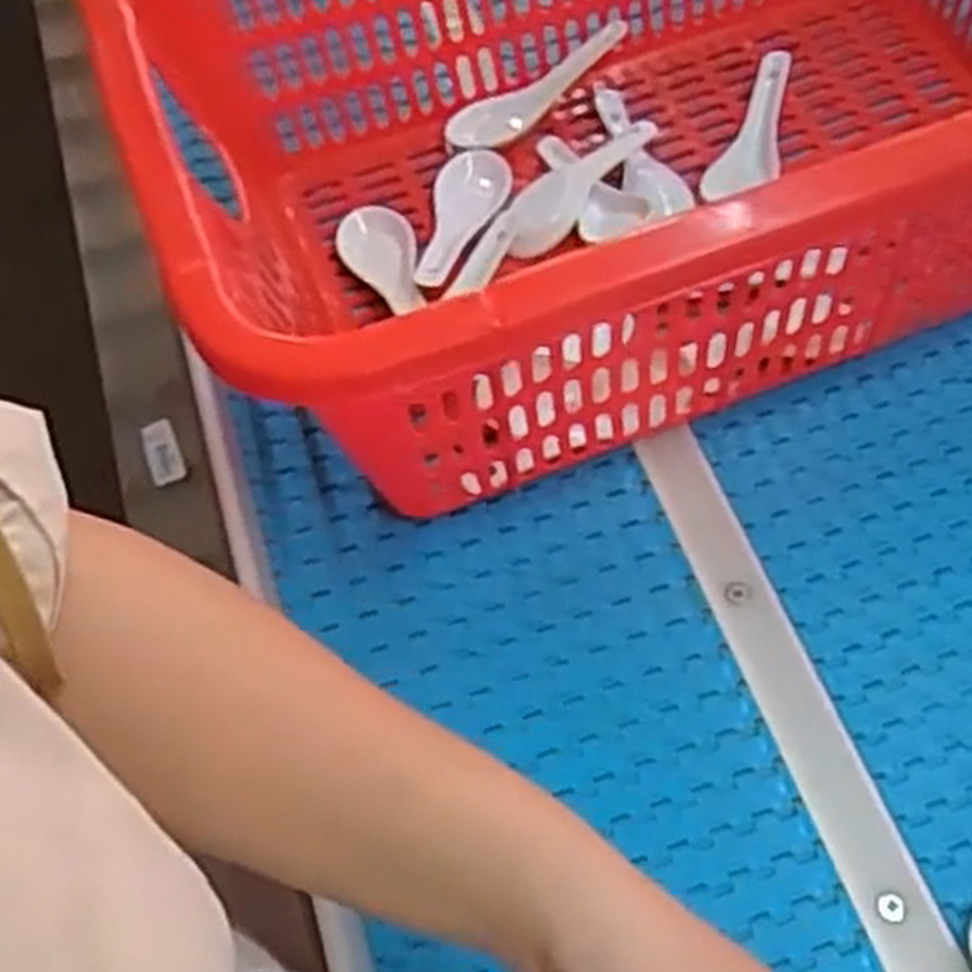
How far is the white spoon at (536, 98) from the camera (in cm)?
71.6
